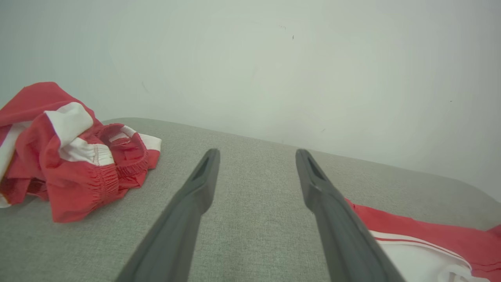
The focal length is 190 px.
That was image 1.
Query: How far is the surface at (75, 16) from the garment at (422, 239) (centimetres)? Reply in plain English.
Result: About 88.8 centimetres apart.
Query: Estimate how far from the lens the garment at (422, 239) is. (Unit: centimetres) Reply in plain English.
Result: The camera is 23.9 centimetres from the garment at (422, 239).
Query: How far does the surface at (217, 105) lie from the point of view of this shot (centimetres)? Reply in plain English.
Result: Roughly 58.9 centimetres from the viewpoint.
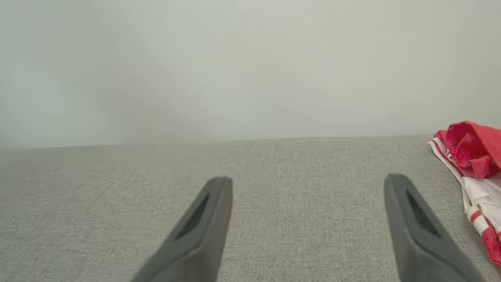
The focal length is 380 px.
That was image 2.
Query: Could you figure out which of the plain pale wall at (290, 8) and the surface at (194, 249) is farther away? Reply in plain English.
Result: It's the plain pale wall at (290, 8).
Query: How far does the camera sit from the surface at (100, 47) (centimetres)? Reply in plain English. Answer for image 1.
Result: I'd estimate 51.5 centimetres.
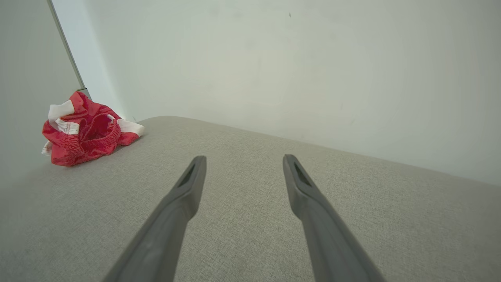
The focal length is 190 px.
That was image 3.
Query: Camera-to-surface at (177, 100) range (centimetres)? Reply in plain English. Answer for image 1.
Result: Roughly 58.2 centimetres.
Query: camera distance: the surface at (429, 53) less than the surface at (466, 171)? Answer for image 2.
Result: no
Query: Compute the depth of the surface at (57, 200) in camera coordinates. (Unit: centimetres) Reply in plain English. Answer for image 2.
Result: Roughly 33.2 centimetres from the viewpoint.
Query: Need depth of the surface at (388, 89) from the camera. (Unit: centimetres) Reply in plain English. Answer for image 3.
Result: The camera is 41.6 centimetres from the surface at (388, 89).
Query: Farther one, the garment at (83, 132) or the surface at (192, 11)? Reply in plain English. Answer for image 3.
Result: It would be the surface at (192, 11).
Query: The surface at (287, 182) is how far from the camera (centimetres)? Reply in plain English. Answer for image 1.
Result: 31.3 centimetres.
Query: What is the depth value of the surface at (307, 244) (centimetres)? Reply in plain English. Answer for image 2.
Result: Around 24.4 centimetres.
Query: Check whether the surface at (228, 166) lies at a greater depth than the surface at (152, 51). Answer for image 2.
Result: no
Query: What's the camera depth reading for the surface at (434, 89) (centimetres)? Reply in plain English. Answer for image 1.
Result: Looks like 56.2 centimetres.
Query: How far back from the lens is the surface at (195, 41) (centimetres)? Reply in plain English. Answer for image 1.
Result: Its depth is about 51.2 centimetres.
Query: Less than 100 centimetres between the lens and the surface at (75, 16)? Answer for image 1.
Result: yes
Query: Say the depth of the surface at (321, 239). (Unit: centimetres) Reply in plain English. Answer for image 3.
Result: Its depth is about 6.7 centimetres.
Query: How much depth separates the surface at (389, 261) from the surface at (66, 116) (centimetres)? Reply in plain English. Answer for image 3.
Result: About 15.6 centimetres.
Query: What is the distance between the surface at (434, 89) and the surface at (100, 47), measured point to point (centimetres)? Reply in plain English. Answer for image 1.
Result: Looks like 101.3 centimetres.
